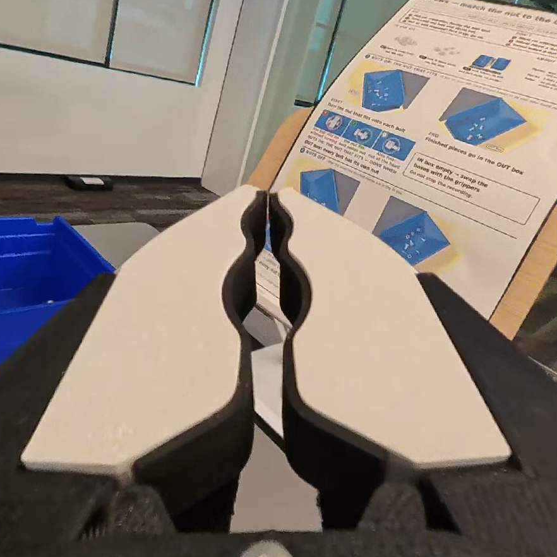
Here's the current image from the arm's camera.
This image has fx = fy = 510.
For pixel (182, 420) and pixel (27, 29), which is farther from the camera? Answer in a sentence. When pixel (182, 420) and pixel (27, 29) are compared by camera distance, the farther is pixel (27, 29).
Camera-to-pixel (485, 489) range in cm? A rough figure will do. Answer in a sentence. Measured from the camera, pixel (485, 489) is 7 cm away.
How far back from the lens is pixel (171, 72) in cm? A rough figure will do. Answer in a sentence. Along the camera's viewing axis, pixel (171, 72) is 340 cm out.
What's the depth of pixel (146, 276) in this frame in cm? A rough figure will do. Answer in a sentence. Pixel (146, 276) lies at roughly 10 cm from the camera.
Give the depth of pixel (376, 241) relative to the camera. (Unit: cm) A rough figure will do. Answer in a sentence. The distance between the lens and pixel (376, 241) is 11 cm.
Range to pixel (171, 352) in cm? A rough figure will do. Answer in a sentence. Looking through the camera, pixel (171, 352) is about 8 cm away.
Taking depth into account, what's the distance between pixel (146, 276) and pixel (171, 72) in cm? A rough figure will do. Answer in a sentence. The vector from pixel (146, 276) to pixel (171, 72) has a length of 368 cm.
